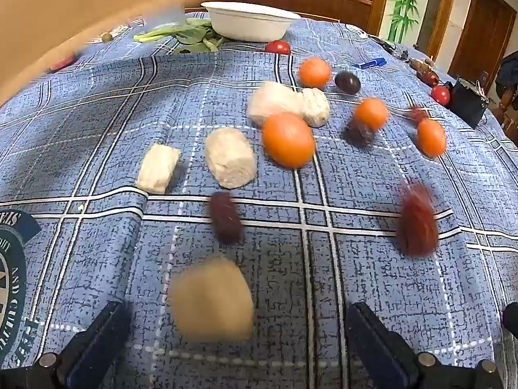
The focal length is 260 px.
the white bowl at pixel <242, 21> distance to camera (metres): 0.264
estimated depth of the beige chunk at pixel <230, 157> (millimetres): 134
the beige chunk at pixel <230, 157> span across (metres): 0.026
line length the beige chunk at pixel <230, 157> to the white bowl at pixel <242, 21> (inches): 10.8
